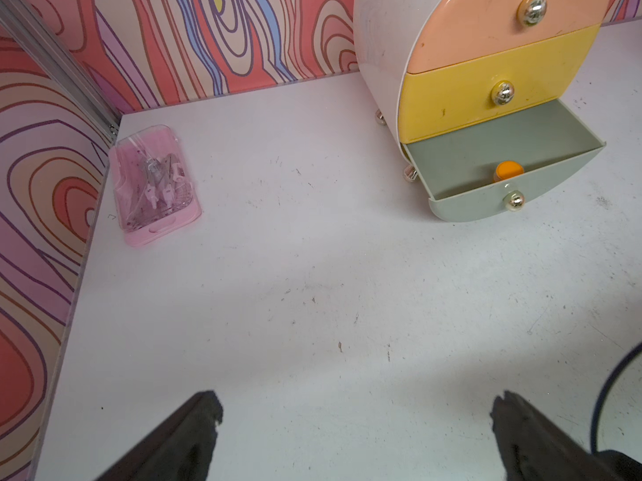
What's the left-right separation from the fingertips to the pulled-out grey-green drawer located at (502,138)?
(a) left 19 centimeters (b) right 19 centimeters
(b) right 19 centimeters

How far off is the pulled-out grey-green drawer located at (502,138) from whoever took this picture?
(a) 79 centimeters (b) 38 centimeters
(b) 38 centimeters

